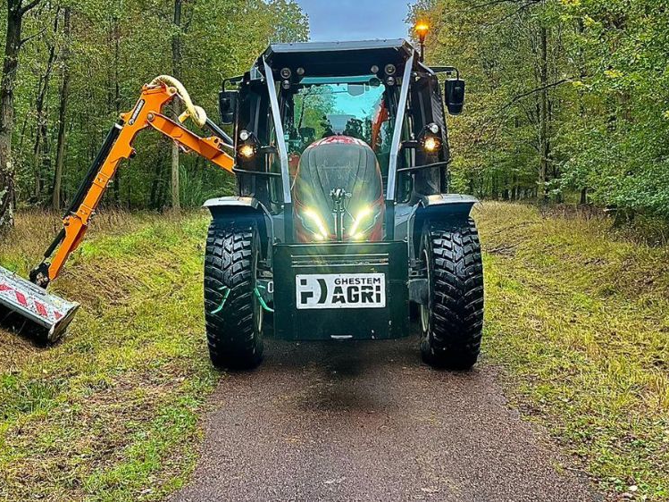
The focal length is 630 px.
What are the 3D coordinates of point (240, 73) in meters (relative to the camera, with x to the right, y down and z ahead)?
(-3.08, -5.80, 20.41)

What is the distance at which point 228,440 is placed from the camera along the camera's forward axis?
3.69 m

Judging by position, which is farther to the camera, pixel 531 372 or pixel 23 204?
pixel 23 204

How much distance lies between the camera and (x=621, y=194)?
913cm

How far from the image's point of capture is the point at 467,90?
2385 centimetres

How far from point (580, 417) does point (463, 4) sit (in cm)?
1090

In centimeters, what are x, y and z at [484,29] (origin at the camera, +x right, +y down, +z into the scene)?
(314, -467, 1347)

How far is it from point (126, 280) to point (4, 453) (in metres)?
5.39

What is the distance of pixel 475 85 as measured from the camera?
2362 centimetres

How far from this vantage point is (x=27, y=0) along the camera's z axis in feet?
39.4

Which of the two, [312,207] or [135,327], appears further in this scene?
[135,327]

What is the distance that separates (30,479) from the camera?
315cm

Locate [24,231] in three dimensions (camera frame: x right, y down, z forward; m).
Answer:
(-5.70, -0.35, 11.19)

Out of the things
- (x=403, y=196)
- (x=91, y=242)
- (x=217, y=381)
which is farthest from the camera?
(x=91, y=242)

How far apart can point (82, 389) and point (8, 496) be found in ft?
5.31

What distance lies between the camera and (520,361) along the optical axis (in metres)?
5.23

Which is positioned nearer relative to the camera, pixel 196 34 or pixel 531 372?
pixel 531 372

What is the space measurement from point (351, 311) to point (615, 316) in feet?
12.1

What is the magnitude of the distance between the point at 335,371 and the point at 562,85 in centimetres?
1515

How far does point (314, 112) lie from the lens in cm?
588

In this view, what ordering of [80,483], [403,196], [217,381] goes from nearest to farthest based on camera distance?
[80,483], [217,381], [403,196]

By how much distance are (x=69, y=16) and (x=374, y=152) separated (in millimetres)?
16828

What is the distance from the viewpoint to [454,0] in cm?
1319
